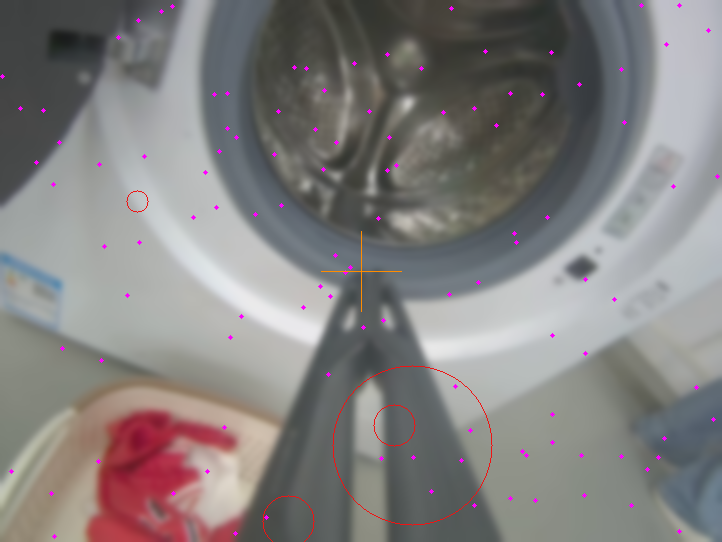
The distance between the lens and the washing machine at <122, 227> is 35.3cm.
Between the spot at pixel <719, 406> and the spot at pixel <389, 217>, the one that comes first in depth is the spot at pixel <389, 217>.
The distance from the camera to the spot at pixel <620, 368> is 149.4cm.
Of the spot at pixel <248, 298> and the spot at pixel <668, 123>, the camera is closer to the spot at pixel <668, 123>.
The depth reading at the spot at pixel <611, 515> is 89.1cm.
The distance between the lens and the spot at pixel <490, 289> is 38.6cm.
